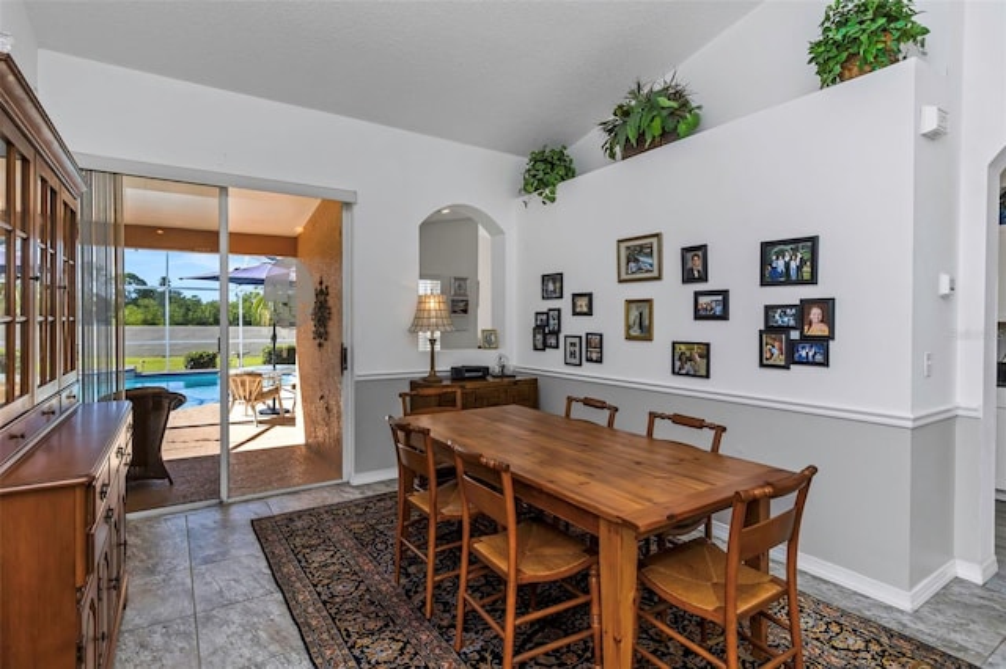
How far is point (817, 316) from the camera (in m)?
2.873
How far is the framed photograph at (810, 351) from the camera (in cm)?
291.6
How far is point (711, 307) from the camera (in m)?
3.408
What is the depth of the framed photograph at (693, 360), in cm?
355.7
